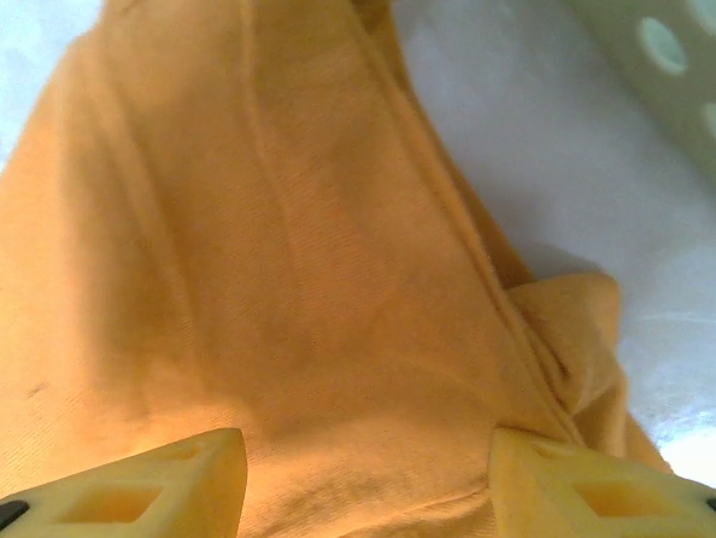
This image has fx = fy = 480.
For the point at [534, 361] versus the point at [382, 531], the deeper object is the point at [382, 531].
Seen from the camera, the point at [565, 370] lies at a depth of 8.6 centimetres.
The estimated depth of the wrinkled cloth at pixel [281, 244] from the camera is 10.5 centimetres.
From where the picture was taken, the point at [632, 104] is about 8.7 centimetres away.
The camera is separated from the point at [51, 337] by 12.4 centimetres.
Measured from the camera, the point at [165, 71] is 10.8 centimetres away.
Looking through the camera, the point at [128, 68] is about 10.9 centimetres away.
